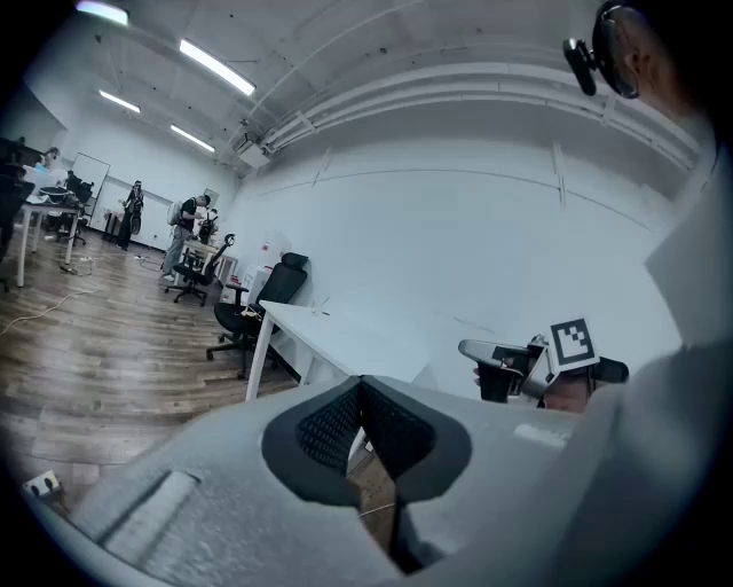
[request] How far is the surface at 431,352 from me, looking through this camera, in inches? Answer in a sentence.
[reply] In this image, the depth of the surface at 431,352 is roughly 39.9 inches.
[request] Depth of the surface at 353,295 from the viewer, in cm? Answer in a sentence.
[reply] The surface at 353,295 appears at a camera distance of 138.4 centimetres.
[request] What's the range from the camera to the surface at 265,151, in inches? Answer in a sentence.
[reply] From the lens, the surface at 265,151 is about 103.8 inches away.
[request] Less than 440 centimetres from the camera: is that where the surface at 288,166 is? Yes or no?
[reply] Yes.
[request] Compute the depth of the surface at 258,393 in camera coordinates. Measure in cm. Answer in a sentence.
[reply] Seen from the camera, the surface at 258,393 lies at a depth of 113.1 centimetres.
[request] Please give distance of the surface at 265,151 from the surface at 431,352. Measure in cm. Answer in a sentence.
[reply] As the crow flies, the surface at 265,151 to the surface at 431,352 is 435.3 centimetres.
